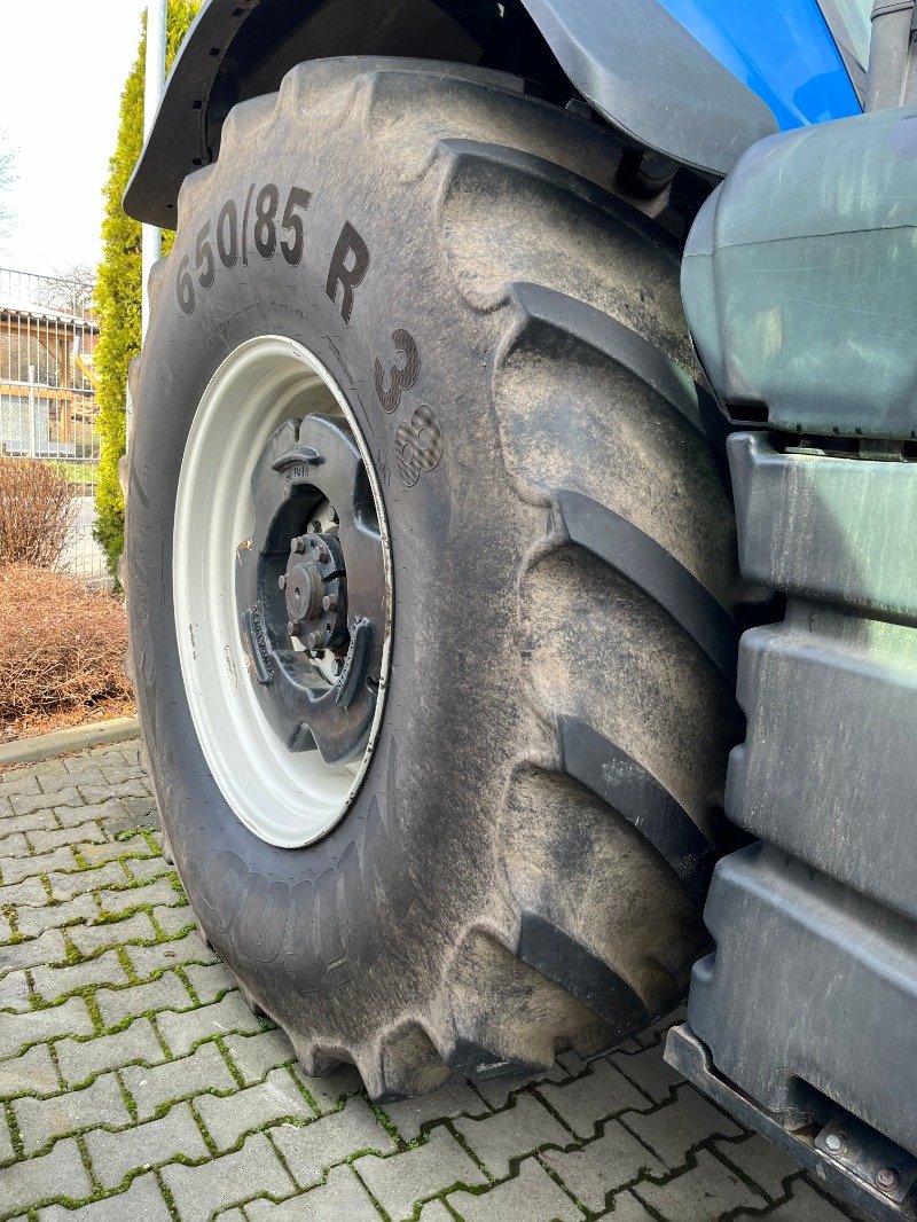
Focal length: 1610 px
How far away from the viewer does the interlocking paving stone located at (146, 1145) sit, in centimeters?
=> The camera is 302.1 cm from the interlocking paving stone located at (146, 1145).
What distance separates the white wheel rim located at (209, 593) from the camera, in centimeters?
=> Its depth is about 379.1 cm.
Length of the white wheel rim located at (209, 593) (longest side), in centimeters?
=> That's around 111.4 cm.
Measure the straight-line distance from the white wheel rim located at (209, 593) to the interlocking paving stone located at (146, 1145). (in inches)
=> Estimated: 51.0 in.
